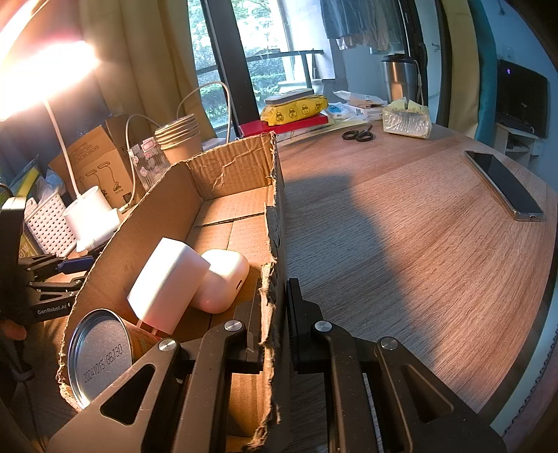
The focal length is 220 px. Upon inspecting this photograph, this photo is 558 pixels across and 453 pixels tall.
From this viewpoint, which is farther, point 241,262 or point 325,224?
point 325,224

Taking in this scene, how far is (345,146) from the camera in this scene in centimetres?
33.4

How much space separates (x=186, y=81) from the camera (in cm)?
35.6

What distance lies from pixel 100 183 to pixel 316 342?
0.44m

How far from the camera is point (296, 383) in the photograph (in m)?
0.10

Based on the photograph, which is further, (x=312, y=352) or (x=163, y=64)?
(x=163, y=64)

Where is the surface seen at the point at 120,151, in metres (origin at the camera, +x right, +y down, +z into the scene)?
(-0.280, -0.138, 0.294)

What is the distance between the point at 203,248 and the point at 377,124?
437 millimetres

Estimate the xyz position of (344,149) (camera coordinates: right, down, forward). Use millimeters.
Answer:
(113, -130, 325)

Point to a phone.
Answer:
(502, 185)

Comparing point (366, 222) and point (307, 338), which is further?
point (366, 222)

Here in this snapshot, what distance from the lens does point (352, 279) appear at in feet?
0.48

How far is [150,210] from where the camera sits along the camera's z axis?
18.0 centimetres

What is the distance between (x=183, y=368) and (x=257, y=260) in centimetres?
12.1

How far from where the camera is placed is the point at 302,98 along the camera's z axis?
14.96 inches

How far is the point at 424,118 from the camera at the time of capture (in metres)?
0.28

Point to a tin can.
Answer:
(101, 352)

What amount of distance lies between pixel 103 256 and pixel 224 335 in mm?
115

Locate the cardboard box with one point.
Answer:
(276, 216)

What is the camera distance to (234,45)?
1.354ft

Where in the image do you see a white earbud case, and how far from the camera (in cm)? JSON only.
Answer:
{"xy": [223, 279], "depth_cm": 14.1}

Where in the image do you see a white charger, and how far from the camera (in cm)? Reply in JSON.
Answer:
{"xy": [167, 282], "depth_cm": 11.3}
